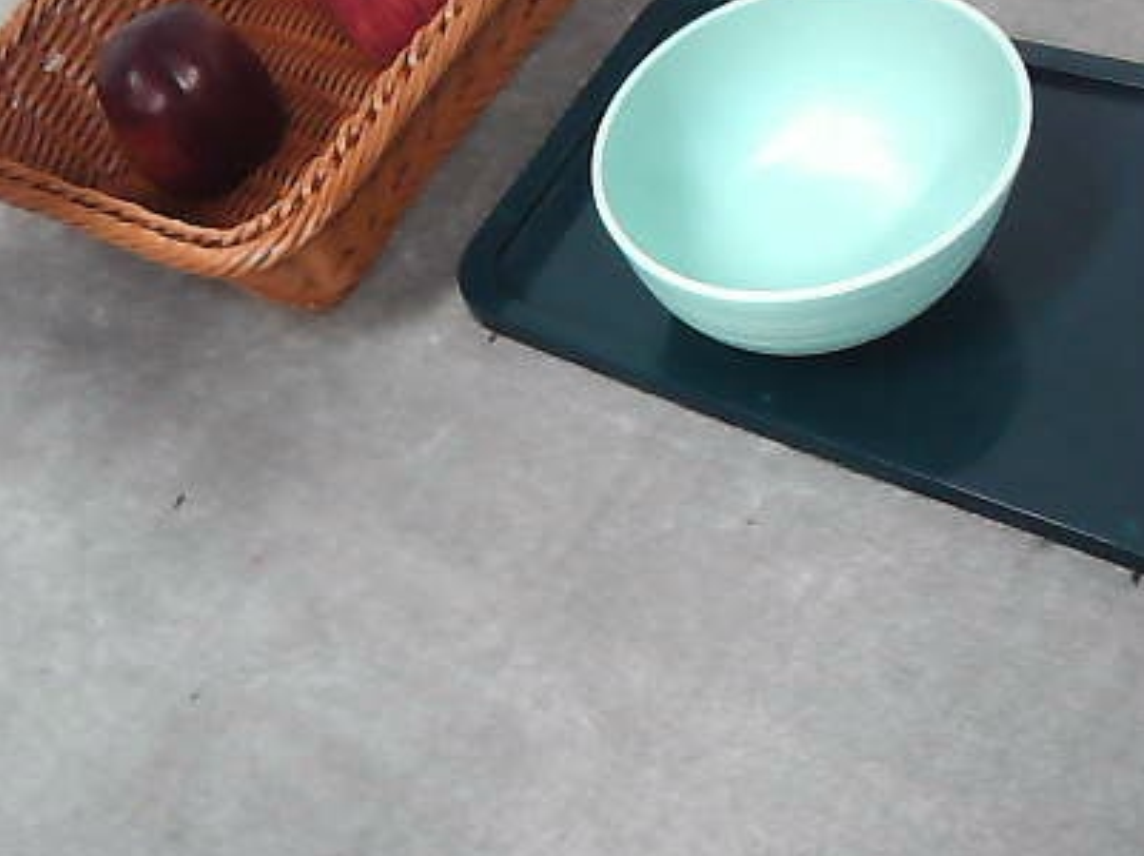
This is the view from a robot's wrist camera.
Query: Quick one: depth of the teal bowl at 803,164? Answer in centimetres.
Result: 41.8 centimetres.
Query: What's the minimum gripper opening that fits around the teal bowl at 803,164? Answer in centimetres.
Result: 12.1 centimetres.
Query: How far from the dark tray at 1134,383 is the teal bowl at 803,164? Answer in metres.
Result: 0.128 metres.
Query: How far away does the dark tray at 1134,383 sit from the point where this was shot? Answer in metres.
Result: 0.359 metres.
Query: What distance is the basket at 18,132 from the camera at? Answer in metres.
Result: 0.509 metres.
